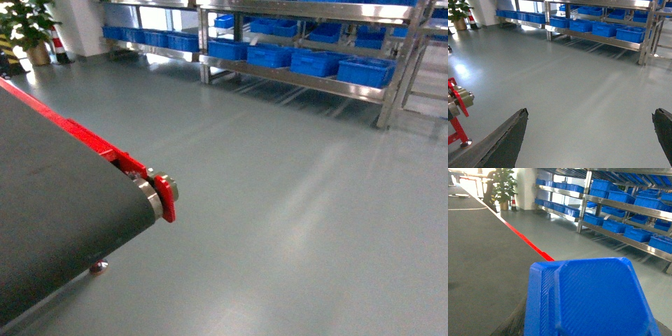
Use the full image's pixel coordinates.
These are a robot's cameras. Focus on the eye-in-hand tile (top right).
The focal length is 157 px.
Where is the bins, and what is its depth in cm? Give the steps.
Pixel: (633, 34)
Edge pixels: (616, 32), (644, 36)
Size in pixels = sqrt((644 - 616)^2 + (36 - 32)^2) = 28 px
Actual size: about 40.9 cm
Depth = focal length * actual size / size in pixels = 157 * 40.9 / 28 = 229.3 cm
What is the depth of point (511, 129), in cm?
7.8
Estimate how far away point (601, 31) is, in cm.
247.1
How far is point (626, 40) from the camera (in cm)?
225.7
